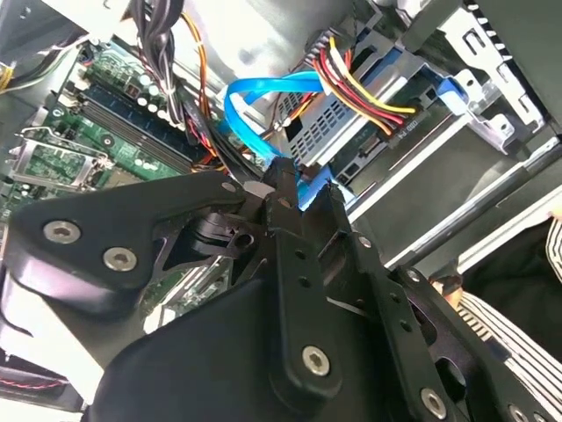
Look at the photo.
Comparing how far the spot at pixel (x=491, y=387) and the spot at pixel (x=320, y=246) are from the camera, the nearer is the spot at pixel (x=491, y=387).
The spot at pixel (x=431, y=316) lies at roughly ten centimetres from the camera.
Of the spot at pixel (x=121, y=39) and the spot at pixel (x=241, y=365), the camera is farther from the spot at pixel (x=121, y=39).
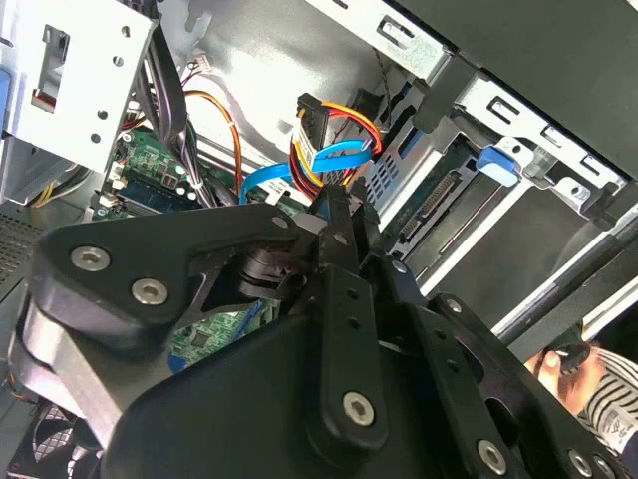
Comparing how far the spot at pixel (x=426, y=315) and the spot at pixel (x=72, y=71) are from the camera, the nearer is the spot at pixel (x=426, y=315).
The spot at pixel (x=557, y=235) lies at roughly twenty centimetres from the camera.
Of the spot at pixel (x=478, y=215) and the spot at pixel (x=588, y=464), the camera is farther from the spot at pixel (x=478, y=215).
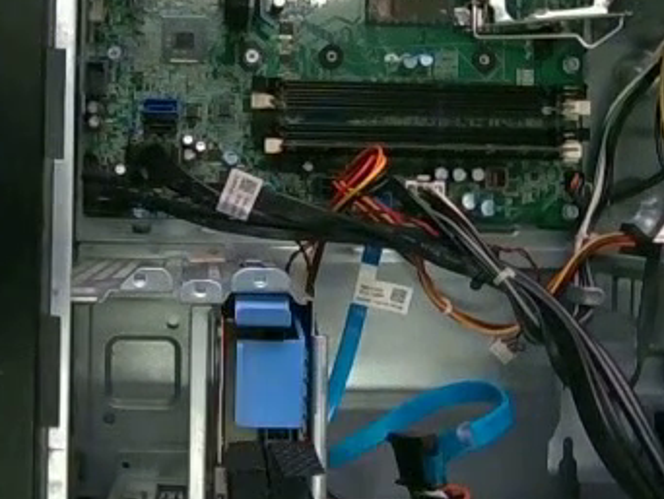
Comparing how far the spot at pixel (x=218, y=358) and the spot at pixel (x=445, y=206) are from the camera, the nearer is the spot at pixel (x=218, y=358).
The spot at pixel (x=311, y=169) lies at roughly thirty-six centimetres from the camera.
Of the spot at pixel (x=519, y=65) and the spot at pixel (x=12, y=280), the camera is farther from the spot at pixel (x=519, y=65).
